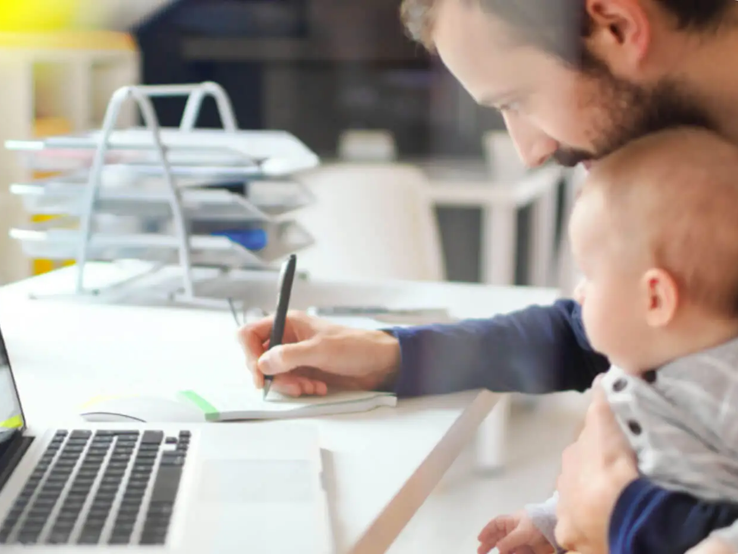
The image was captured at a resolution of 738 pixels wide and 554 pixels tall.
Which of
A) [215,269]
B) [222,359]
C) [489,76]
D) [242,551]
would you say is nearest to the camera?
[242,551]

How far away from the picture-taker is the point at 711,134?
489 mm

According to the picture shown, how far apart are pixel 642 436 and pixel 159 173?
628mm

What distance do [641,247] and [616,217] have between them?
23mm

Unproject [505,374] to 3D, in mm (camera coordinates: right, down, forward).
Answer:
(106, 76, 667)

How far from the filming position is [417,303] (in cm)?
94

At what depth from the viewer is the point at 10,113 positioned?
979mm

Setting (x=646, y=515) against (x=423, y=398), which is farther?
(x=423, y=398)

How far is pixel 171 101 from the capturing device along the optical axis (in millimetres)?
1088

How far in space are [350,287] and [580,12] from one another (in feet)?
1.85

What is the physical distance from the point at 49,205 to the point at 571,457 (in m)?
0.69

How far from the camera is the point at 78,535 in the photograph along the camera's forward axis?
0.39m

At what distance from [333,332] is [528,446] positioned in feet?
0.77

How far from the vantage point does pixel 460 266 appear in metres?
1.24

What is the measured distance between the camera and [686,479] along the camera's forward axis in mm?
460

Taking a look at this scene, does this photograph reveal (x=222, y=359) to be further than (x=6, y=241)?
No

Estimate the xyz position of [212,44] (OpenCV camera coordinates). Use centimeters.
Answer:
(-18, -26, 96)

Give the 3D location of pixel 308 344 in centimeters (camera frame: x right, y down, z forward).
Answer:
(-4, 5, 62)

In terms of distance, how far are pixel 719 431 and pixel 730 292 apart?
75 mm

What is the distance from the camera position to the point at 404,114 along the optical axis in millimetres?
1012

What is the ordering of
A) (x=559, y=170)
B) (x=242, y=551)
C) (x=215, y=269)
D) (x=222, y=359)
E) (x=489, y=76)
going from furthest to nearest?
1. (x=215, y=269)
2. (x=559, y=170)
3. (x=222, y=359)
4. (x=489, y=76)
5. (x=242, y=551)

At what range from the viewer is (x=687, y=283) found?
1.53ft

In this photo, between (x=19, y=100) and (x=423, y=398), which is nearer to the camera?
(x=423, y=398)
